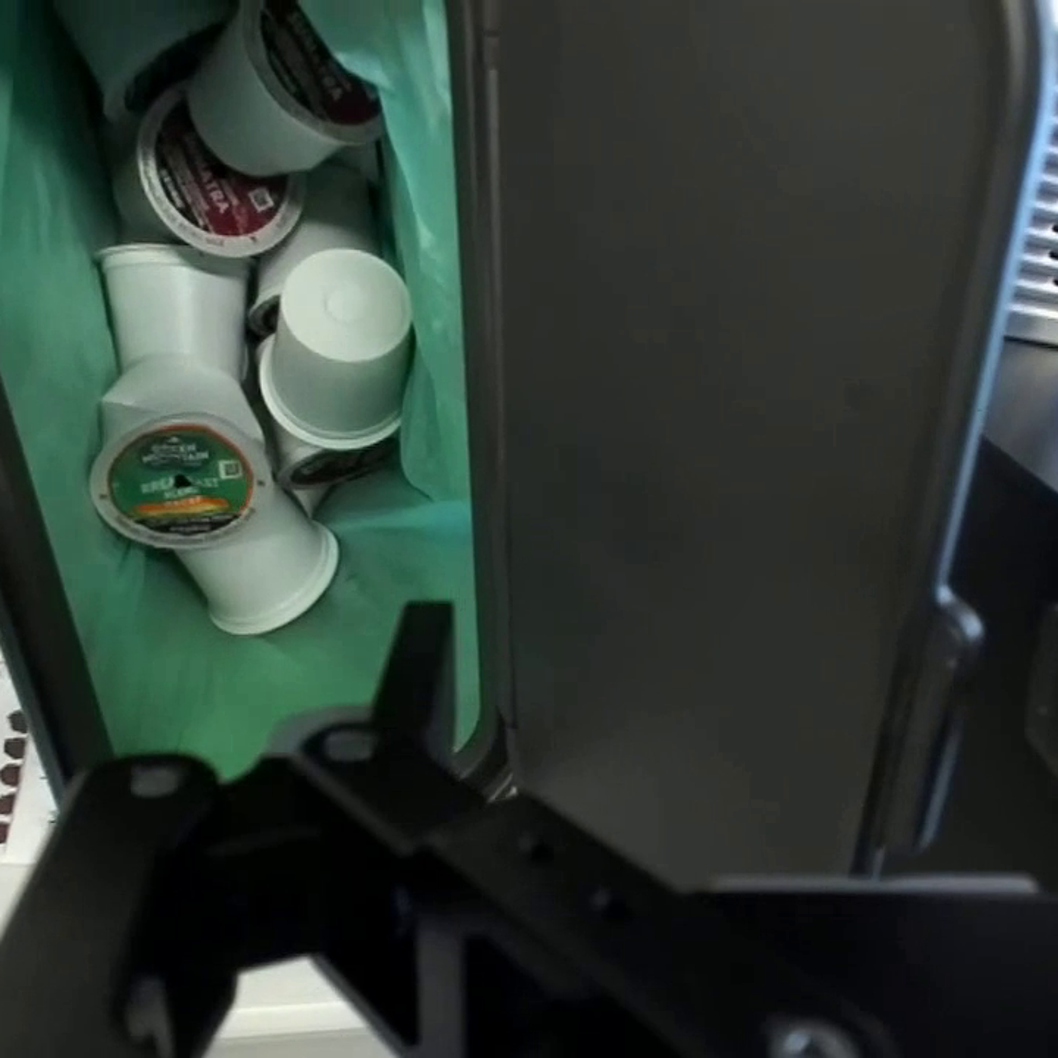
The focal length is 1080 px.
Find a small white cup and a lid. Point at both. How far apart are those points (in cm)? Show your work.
Small white cup: at (337, 354), depth ≈ 30.4 cm
Lid: at (227, 210), depth ≈ 31.9 cm
Gap in the image plane ≈ 5.7 cm
Depth gap = 31.9 - 30.4 = 1.5 cm
Straight-line distance = √(gap in the image plane² + depth gap²) = √(5.7² + 1.5²) = 5.9 cm
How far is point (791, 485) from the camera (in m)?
0.165
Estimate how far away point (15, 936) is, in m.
0.087
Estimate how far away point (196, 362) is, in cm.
33.4
